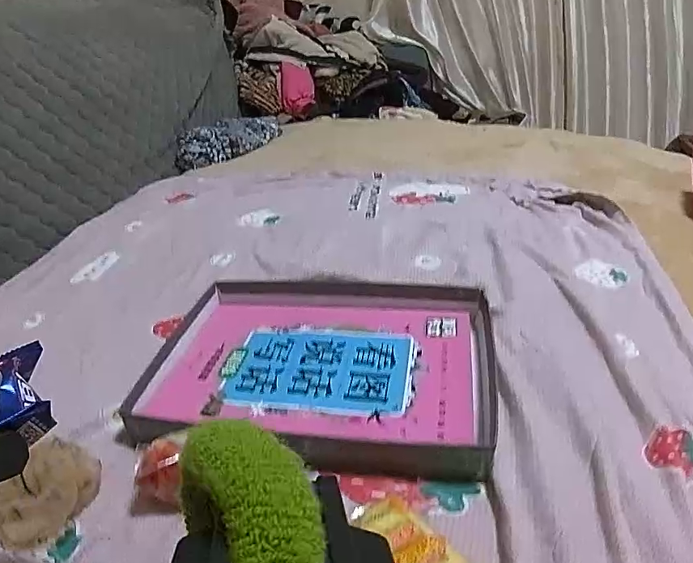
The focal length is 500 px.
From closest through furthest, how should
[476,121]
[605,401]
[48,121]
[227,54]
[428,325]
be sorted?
[605,401], [428,325], [48,121], [227,54], [476,121]

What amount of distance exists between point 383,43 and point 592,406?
239.1 cm

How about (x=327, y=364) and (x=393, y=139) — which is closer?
(x=327, y=364)

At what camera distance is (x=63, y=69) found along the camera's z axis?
941 mm

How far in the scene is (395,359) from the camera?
46.5 centimetres

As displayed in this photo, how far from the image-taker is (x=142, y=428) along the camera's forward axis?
1.226 ft

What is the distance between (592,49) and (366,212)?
2.277m

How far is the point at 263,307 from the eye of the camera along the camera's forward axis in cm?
56.2

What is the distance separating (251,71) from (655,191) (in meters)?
1.504

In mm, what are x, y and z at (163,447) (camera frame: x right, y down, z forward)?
(-128, 115, 317)

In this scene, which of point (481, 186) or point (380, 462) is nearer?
point (380, 462)

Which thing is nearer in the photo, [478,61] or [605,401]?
[605,401]

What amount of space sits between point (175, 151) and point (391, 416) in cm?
118.5

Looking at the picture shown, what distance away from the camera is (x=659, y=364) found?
16.55 inches

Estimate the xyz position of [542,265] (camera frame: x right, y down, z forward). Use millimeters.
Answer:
(252, -27, 605)

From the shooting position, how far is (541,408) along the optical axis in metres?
0.383

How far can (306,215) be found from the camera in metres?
0.796

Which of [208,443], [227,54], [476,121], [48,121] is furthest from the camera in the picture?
[476,121]

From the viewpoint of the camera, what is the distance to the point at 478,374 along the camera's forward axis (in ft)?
1.414

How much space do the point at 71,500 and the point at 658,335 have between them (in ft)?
1.880

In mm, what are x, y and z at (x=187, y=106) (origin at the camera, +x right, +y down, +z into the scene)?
(-471, -557, 1422)

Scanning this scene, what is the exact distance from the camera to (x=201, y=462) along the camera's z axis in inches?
3.41

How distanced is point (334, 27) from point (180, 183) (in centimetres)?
174.8
